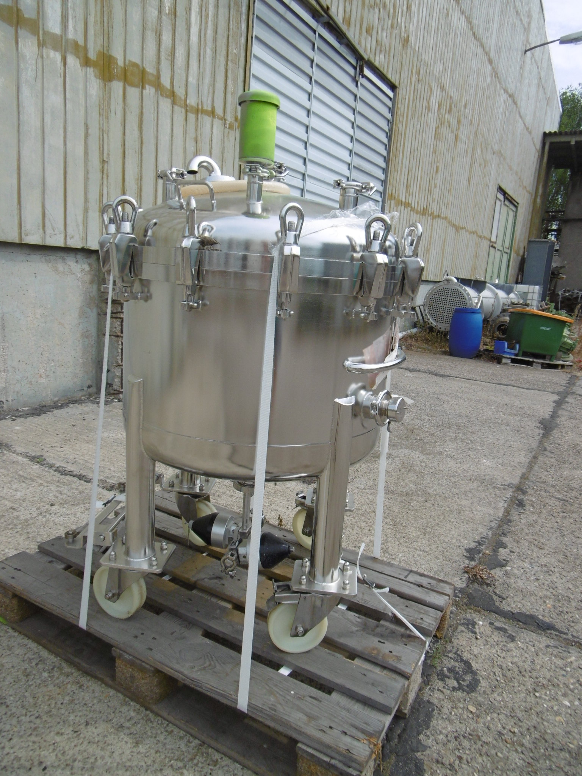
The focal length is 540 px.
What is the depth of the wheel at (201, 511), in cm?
184.1
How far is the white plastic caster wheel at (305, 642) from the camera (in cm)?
134.1
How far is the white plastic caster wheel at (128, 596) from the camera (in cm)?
142.6
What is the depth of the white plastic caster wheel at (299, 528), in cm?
187.3
